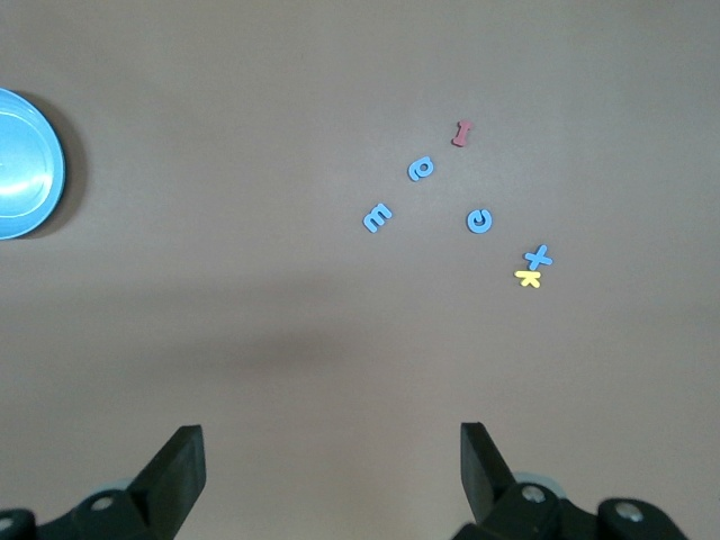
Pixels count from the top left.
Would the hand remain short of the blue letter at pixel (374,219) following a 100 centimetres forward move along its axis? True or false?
False.
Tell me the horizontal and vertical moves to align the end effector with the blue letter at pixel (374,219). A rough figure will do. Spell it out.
Right three centimetres; up eight centimetres.
